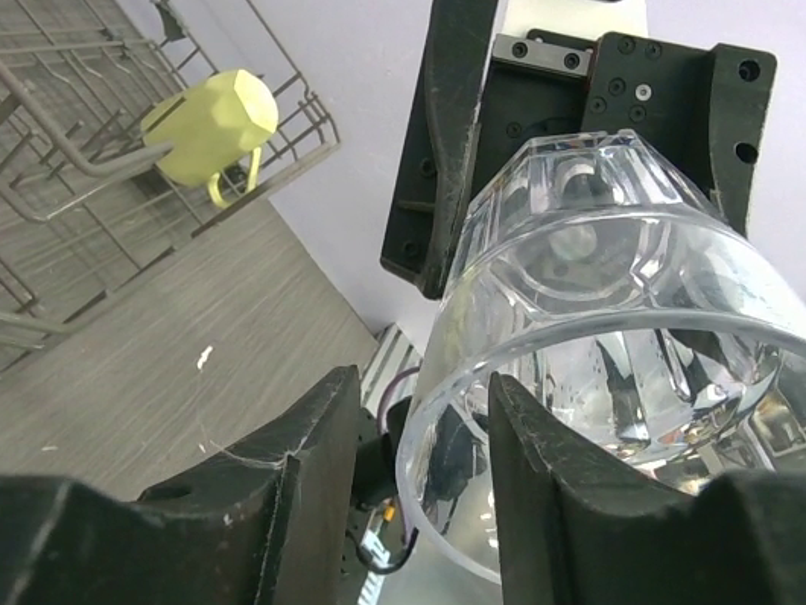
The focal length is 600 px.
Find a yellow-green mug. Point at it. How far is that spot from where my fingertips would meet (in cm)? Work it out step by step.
Where the fingertips would meet: pixel (420, 379), depth ≈ 14.9 cm
Yellow-green mug: pixel (218, 120), depth ≈ 53.6 cm
Ahead = object depth − fingertip depth = 53.6 − 14.9 = 38.7 cm
Right of the fingertips ≈ -18.9 cm
Down from the fingertips ≈ -19.0 cm
Distance = √(ahead² + right² + down²) = √(38.7² + (-18.9)² + (-19.0)²) = 47.1 cm
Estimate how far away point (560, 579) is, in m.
0.067
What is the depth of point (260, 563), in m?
0.063
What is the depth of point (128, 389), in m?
0.467
